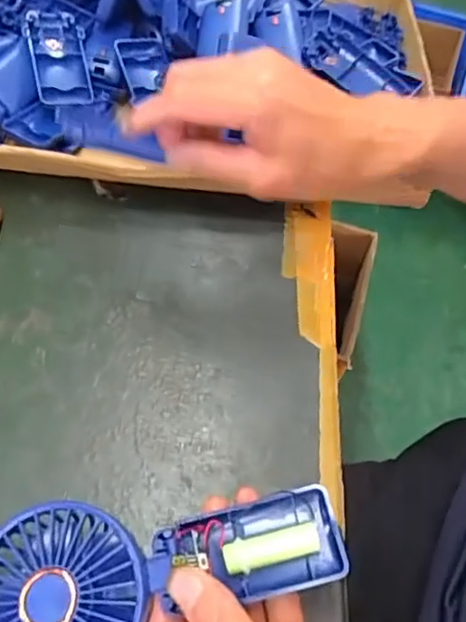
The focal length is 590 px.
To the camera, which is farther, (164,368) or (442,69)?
(442,69)

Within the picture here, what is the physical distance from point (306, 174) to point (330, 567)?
20.9 centimetres

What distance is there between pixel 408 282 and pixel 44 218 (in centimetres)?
109.3

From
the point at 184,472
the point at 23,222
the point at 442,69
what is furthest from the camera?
the point at 442,69

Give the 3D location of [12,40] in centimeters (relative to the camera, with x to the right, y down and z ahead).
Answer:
(-19.7, -24.1, 50.8)

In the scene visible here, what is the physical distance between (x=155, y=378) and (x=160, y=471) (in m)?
0.062

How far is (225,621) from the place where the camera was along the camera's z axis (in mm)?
271

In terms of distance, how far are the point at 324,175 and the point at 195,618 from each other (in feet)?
0.784

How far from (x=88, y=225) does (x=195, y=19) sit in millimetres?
225

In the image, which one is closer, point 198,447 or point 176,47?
point 198,447

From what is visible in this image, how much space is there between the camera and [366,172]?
34.7 cm

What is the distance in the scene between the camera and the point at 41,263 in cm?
43.8

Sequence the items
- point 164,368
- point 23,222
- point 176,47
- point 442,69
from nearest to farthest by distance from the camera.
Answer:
1. point 164,368
2. point 23,222
3. point 176,47
4. point 442,69

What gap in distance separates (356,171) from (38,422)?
251mm

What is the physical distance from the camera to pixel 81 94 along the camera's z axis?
50.3 cm

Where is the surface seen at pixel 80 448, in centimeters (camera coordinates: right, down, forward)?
(-9.6, 8.5, 37.2)

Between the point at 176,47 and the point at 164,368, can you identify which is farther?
the point at 176,47

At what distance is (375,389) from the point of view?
1.232m

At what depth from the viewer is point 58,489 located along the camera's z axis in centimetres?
35.8

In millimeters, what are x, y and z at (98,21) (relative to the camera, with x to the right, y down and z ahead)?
(-126, -271, 534)

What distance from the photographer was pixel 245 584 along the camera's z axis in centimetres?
30.1

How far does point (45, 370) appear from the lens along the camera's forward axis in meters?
0.395

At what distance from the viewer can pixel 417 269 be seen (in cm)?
140.2
